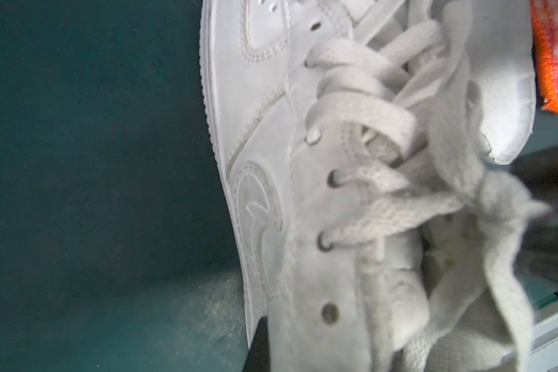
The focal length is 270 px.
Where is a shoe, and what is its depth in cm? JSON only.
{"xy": [344, 96], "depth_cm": 7.9}
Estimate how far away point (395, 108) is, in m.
0.077
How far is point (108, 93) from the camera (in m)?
0.133
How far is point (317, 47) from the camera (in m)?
0.088
